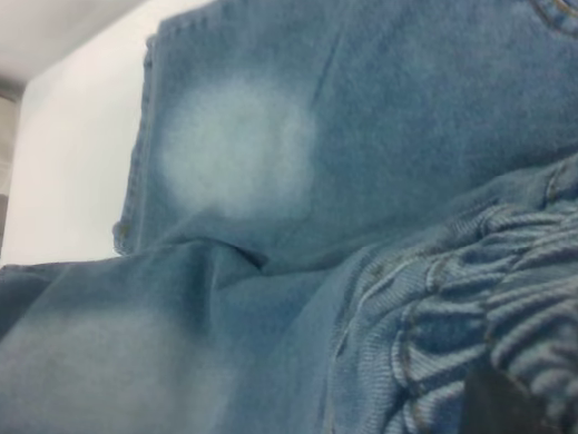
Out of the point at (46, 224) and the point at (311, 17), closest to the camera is the point at (311, 17).
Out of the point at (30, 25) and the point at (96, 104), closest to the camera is the point at (96, 104).
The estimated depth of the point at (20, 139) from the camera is 92.0 cm.
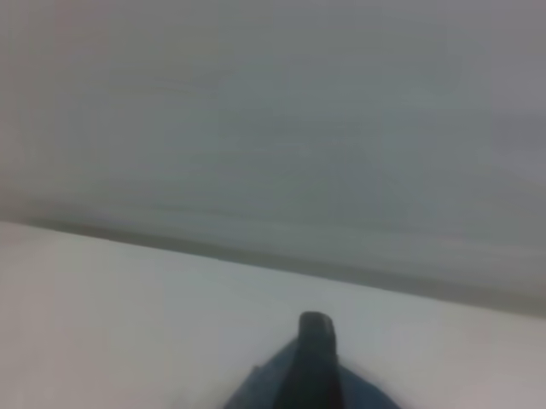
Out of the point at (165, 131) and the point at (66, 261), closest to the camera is the point at (165, 131).
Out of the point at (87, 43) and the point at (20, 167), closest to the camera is the point at (87, 43).
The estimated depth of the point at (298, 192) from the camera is 69.8 cm.
